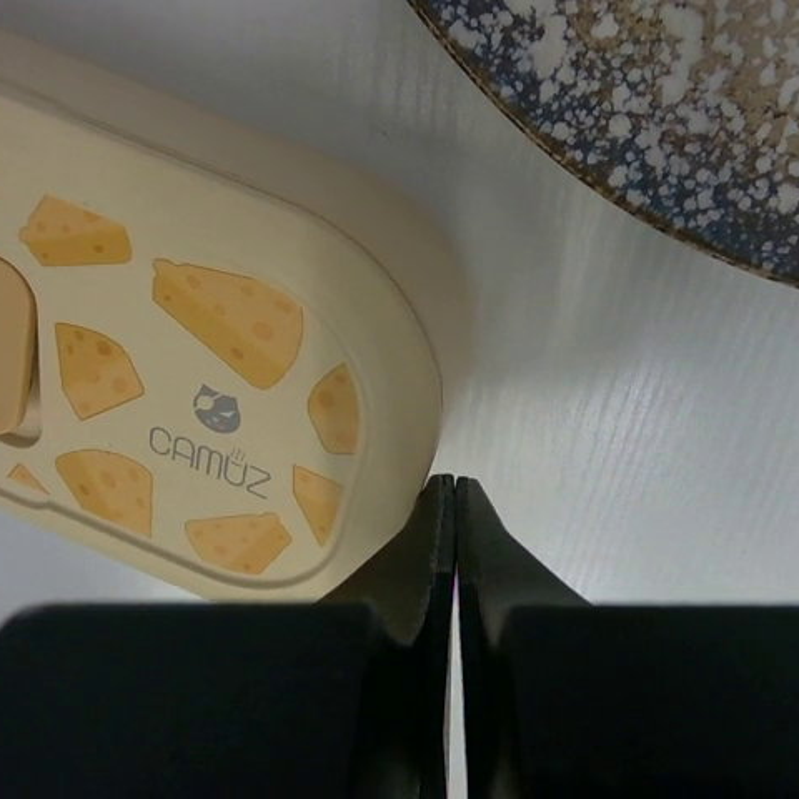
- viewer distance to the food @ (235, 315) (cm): 11.8
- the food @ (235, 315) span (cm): 2.6
